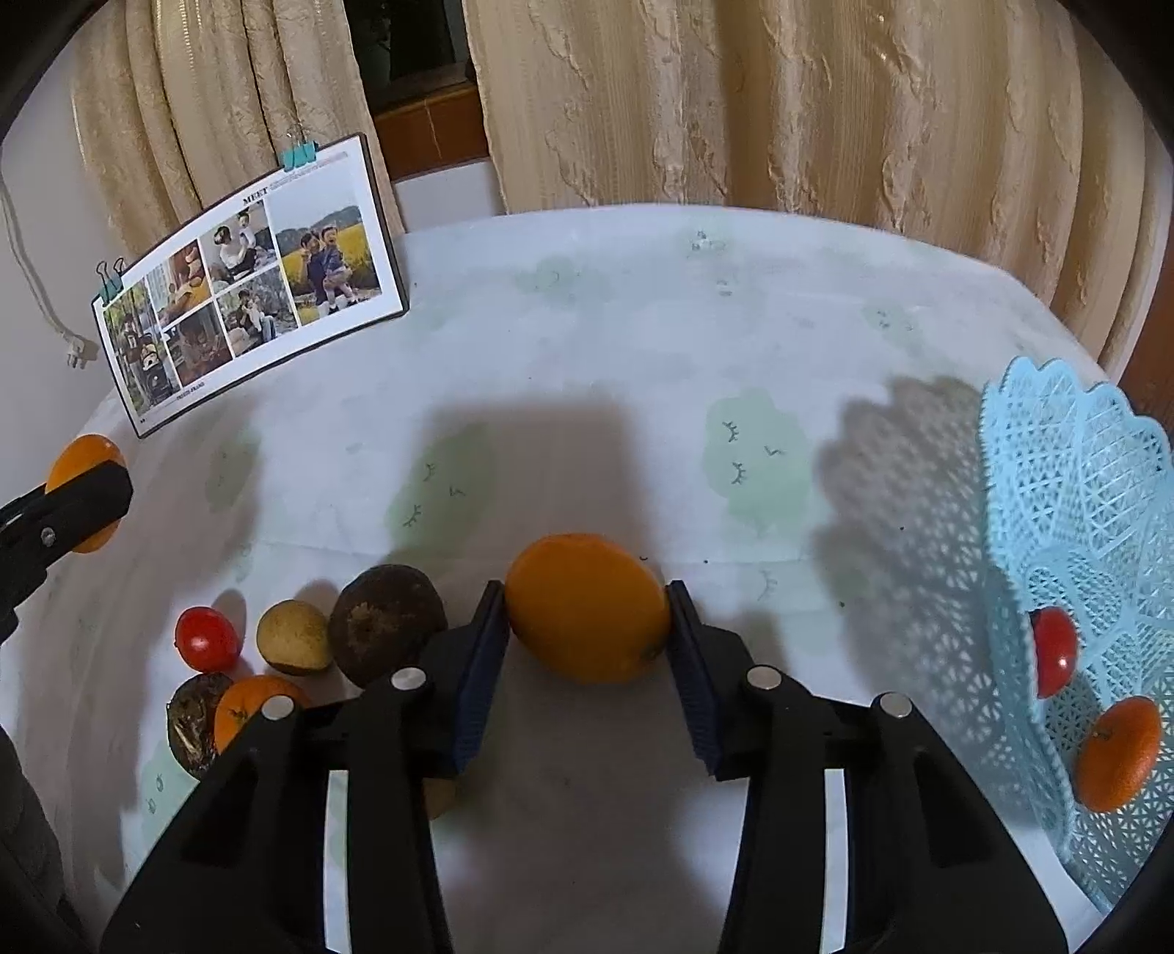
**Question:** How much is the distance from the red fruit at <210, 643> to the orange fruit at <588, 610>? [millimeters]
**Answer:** 142 millimeters

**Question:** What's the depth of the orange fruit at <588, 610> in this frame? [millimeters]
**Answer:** 102 millimeters

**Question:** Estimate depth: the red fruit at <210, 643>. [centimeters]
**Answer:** 11.6 centimeters

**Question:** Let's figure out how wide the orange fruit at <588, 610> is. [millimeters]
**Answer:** 43 millimeters

